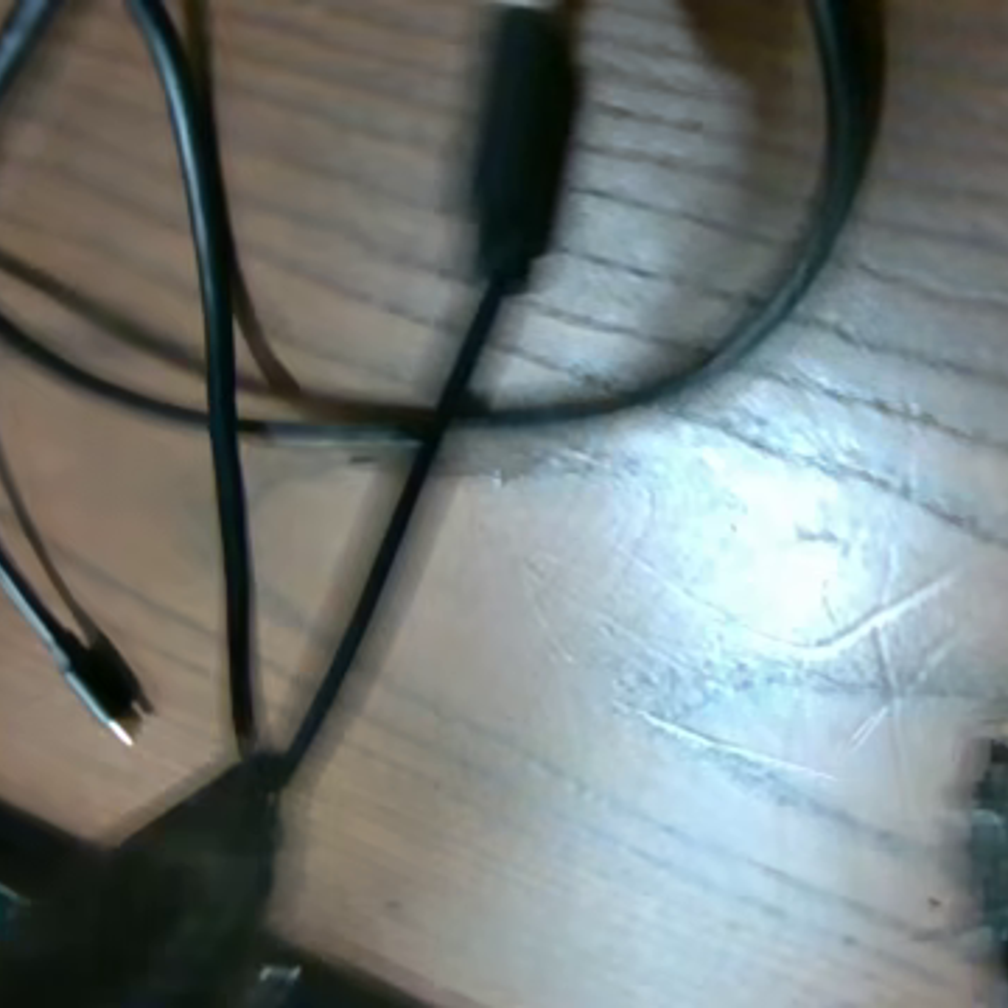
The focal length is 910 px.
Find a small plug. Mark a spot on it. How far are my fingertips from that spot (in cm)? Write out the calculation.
Where the fingertips would meet: pixel (603, 833), depth ≈ 9.5 cm
Small plug: pixel (99, 676), depth ≈ 22.9 cm
Forward = object depth - fingertip depth = 22.9 - 9.5 = 13.4 cm
Right of the fingertips ≈ -12.8 cm
Down from the fingertips ≈ 1.0 cm
Distance = sqrt(forward^2 + right^2 + down^2) = sqrt(13.4^2 + (-12.8)^2 + 1.0^2) = 18.6 cm
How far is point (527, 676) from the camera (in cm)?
16.9
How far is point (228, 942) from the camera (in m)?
0.085
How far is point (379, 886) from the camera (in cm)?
23.2
